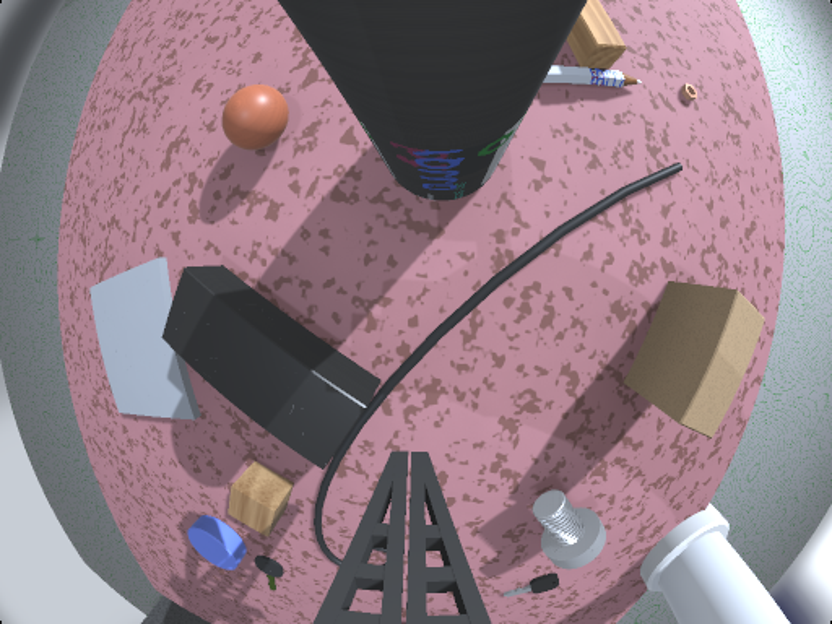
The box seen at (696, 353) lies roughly 124 millimeters from the fingertips.
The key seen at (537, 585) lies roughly 208 millimeters from the fingertips.
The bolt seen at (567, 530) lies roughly 123 millimeters from the fingertips.
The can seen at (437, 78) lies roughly 88 millimeters from the fingertips.
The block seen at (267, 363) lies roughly 76 millimeters from the fingertips.
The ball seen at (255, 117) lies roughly 147 millimeters from the fingertips.
